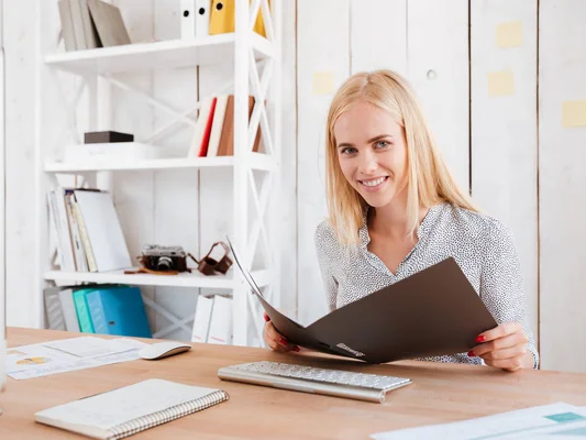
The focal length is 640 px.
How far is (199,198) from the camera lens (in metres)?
2.57

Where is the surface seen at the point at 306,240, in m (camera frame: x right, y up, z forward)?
(0.05, -0.08, 2.42)

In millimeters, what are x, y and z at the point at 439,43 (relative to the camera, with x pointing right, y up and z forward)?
(503, 607, 2209)

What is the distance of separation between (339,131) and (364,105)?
0.29ft

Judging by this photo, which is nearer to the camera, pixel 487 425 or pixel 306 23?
pixel 487 425

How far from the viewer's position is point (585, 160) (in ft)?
6.69

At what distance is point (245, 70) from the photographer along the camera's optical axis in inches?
84.4

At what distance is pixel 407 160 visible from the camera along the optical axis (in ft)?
5.00

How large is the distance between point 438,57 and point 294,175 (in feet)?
2.18

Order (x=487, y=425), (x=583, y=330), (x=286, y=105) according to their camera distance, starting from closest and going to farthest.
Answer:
(x=487, y=425)
(x=583, y=330)
(x=286, y=105)

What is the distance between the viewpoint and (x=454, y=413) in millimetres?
834

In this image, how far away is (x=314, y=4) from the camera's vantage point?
238 centimetres

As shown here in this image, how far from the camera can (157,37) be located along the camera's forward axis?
103 inches

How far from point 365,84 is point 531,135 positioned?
2.69 ft

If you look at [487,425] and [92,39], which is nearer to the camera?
[487,425]

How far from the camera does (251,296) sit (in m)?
2.22

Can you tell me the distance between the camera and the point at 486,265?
4.68 ft

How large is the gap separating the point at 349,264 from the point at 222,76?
1.24 meters

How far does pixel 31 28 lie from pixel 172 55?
870 millimetres

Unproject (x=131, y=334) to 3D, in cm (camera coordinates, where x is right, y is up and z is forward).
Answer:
(-63, -45, 246)

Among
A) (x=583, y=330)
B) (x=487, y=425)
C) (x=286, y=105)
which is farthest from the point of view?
(x=286, y=105)

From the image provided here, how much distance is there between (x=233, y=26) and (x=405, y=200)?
1023mm
